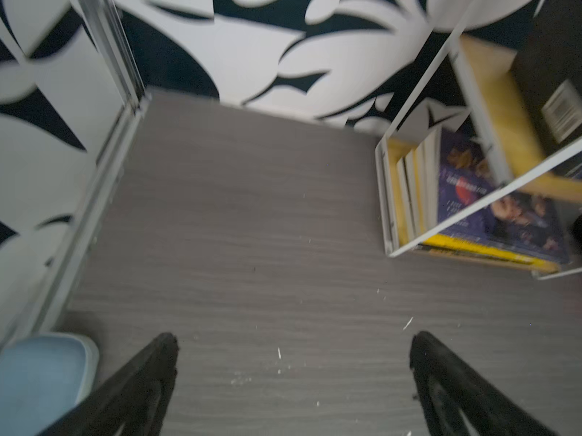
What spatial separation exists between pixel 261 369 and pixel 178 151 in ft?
1.045

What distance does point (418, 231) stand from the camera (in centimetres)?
34.5

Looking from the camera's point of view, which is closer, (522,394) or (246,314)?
(246,314)

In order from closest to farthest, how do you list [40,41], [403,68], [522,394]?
[40,41] < [522,394] < [403,68]

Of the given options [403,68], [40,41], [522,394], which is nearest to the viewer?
[40,41]

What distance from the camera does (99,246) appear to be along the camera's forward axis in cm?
31.2

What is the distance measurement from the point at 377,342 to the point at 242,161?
0.321 meters

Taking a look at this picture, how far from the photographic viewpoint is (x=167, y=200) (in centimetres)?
35.3

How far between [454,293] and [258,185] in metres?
0.345

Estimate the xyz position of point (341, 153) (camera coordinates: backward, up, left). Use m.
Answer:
(-0.453, 0.113, -0.095)

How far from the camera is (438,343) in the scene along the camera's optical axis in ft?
0.279

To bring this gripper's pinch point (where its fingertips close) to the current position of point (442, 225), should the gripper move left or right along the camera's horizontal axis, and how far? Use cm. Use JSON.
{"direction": "right", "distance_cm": 17.2}

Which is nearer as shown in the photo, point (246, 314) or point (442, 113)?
point (246, 314)

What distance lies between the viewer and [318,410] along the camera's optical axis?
28.8 cm

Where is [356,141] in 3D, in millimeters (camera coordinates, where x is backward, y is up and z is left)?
(-474, 141, -130)

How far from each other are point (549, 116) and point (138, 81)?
57.7 centimetres

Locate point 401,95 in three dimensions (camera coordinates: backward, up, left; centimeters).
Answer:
(-46.1, 22.2, -21.4)

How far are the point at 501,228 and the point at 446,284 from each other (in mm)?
109

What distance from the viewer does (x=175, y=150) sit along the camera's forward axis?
38.8cm

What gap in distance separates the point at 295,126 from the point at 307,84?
2.93 inches

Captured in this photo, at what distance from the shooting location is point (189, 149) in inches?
15.50

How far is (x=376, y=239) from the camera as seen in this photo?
394 mm

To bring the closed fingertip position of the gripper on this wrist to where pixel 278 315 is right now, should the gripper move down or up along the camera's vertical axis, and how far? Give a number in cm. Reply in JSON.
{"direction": "down", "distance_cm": 6.9}

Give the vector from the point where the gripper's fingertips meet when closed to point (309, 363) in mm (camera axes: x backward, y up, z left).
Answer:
(-209, -118, -23)

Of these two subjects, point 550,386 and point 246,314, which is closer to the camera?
point 246,314

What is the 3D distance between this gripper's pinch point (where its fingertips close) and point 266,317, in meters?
0.233

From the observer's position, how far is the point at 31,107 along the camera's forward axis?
0.917ft
